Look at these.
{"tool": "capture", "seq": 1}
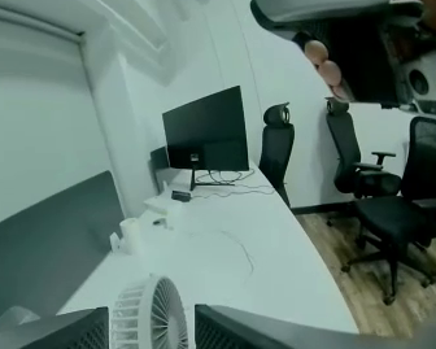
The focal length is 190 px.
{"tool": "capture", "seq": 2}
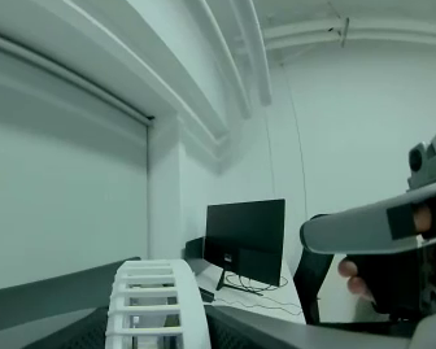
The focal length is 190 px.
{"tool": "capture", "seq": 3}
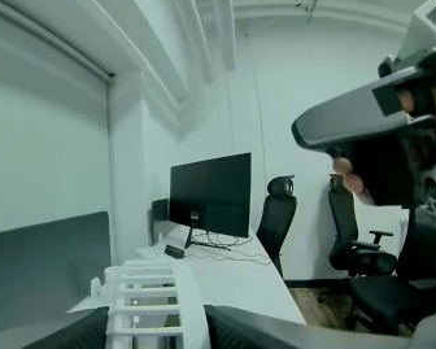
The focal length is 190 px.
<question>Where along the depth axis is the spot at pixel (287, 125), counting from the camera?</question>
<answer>2.122 m</answer>
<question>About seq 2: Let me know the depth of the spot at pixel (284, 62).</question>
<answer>2.320 m</answer>
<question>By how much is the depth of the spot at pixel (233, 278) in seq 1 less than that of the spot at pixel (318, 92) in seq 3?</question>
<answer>1.760 m</answer>
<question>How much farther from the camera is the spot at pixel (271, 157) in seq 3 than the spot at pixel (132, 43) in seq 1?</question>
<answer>0.897 m</answer>
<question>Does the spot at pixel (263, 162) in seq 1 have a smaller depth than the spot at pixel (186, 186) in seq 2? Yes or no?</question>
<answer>no</answer>
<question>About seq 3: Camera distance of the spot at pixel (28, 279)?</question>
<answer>0.221 m</answer>
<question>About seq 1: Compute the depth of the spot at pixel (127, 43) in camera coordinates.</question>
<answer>1.102 m</answer>
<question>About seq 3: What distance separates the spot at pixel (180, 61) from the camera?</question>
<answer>1.784 m</answer>
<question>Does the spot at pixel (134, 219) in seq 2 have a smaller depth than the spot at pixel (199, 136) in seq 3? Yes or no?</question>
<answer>yes</answer>
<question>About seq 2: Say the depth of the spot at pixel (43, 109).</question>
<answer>0.529 m</answer>
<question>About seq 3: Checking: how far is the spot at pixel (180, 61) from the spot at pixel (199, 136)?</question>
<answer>0.754 m</answer>
